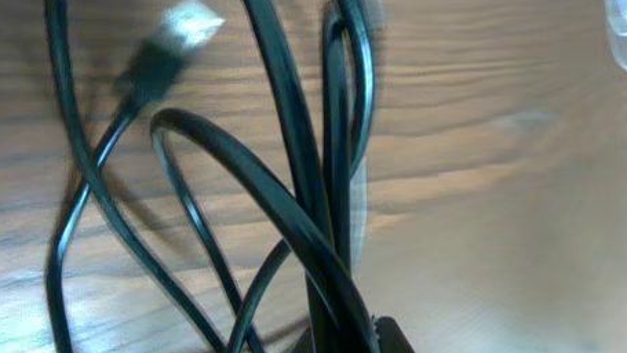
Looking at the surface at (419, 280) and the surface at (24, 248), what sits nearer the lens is the surface at (24, 248).
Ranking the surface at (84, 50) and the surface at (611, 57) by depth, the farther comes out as the surface at (611, 57).
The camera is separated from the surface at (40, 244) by 15.6 centimeters.
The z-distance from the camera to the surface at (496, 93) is 31.7 centimeters.
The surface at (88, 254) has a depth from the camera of 16.5 centimeters.
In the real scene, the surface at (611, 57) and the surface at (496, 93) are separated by 23.4 centimeters, point to point.
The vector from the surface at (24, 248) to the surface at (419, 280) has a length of 20.3 centimeters.
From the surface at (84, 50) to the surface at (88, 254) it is 7.1 centimeters.
